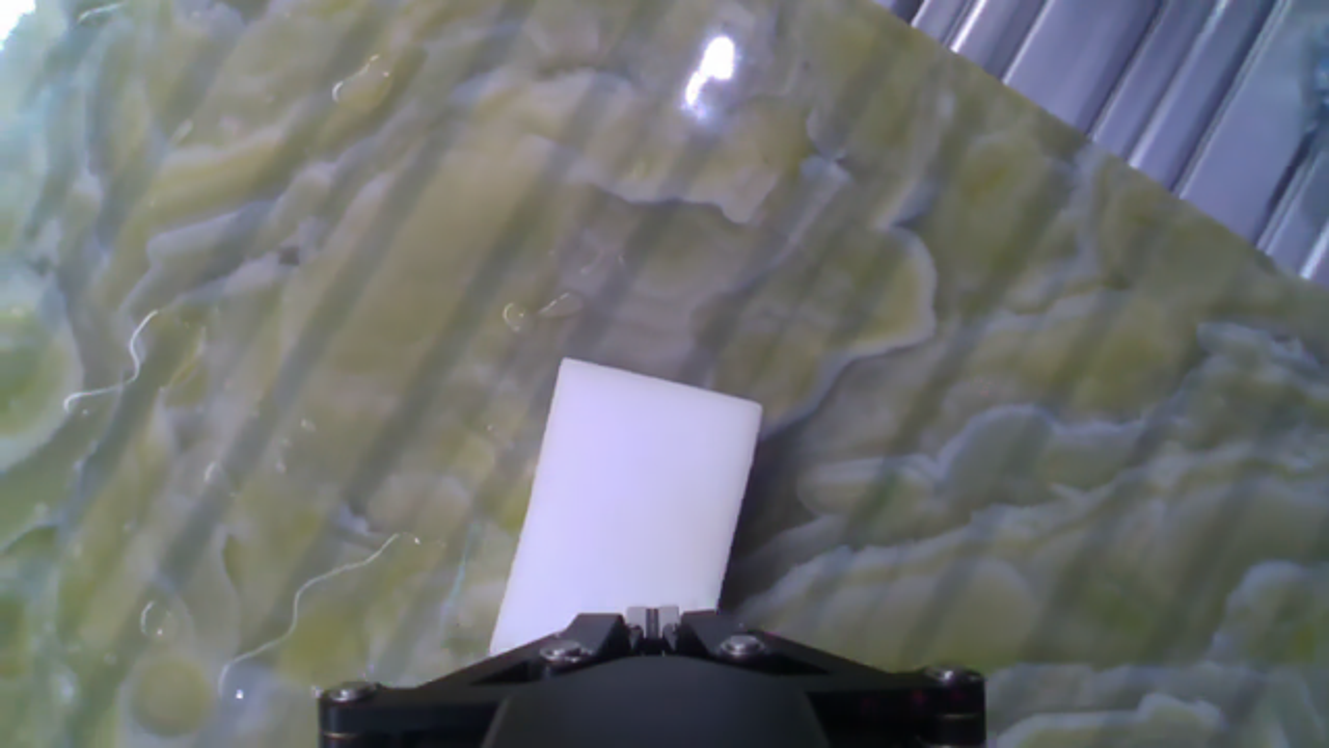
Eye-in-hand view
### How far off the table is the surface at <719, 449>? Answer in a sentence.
It's 2.8 centimetres up.

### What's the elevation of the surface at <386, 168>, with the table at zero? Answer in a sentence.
It's 0.0 centimetres up.

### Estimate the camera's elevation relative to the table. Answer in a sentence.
The camera is at 32.2 centimetres.

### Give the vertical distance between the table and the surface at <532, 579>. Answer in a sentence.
Its height is 2.7 centimetres.

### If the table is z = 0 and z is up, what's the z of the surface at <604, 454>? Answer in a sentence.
Its height is 2.6 centimetres.

